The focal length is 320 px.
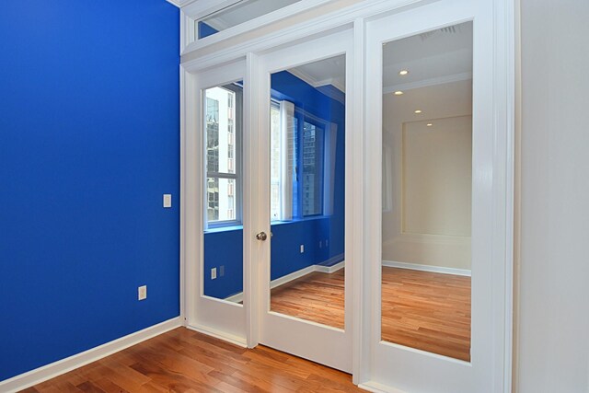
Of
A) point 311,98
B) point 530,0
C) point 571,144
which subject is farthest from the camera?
point 311,98

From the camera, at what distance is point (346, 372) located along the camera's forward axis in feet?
6.93

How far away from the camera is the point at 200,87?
2898 millimetres

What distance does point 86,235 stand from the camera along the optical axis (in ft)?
7.54

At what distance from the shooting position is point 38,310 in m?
2.07

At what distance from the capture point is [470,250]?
5.78ft

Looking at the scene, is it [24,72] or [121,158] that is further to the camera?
[121,158]

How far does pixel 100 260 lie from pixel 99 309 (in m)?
0.37

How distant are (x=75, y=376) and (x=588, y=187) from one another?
2.86 m

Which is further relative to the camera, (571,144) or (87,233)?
(87,233)

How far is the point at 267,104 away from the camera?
98.5 inches

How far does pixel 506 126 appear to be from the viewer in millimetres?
1592

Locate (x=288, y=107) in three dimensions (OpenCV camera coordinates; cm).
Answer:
(-5, -70, 249)

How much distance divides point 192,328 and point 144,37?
2553mm

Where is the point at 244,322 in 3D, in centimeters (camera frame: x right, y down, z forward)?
(-41, 104, 261)

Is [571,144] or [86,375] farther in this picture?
[86,375]

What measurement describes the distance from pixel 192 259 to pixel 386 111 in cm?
211

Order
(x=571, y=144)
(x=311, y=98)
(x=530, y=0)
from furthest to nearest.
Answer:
(x=311, y=98) → (x=530, y=0) → (x=571, y=144)

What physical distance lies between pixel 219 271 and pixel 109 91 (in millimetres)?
1694

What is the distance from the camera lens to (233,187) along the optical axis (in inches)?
109

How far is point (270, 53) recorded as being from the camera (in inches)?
97.5

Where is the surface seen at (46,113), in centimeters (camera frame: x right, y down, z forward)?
(-164, -55, 209)

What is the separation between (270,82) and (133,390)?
231cm
